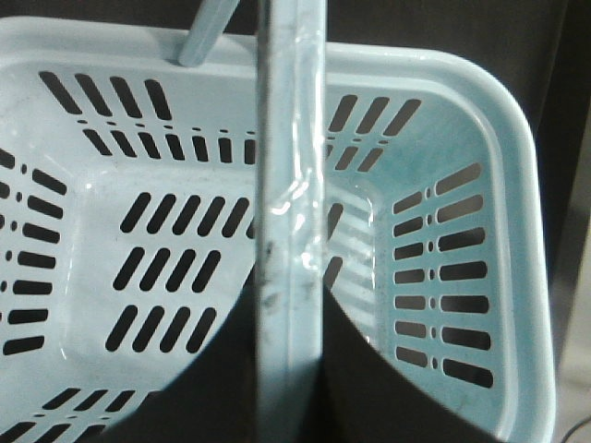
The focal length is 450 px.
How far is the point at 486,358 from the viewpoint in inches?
8.33

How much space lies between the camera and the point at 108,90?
0.234 m

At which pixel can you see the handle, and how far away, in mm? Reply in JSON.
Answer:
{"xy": [291, 231], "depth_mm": 87}

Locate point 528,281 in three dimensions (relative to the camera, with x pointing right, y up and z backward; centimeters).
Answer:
(10.5, -3.4, -19.8)

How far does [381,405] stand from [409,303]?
24.6 cm

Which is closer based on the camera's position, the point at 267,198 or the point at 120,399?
the point at 267,198

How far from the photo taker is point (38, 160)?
0.887ft

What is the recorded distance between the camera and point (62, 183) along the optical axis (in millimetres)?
305

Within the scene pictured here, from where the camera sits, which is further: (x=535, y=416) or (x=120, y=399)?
(x=120, y=399)

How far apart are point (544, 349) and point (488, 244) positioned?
5.1 cm

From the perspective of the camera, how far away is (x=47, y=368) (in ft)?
0.939

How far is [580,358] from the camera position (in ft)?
1.190

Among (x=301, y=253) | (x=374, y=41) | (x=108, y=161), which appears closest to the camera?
(x=301, y=253)

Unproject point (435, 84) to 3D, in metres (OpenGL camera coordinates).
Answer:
(0.072, 0.056, -0.218)

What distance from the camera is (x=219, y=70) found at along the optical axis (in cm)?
21.2

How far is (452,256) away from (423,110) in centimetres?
8.1

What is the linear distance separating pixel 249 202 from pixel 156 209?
0.224 ft

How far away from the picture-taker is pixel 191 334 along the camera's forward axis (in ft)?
1.049
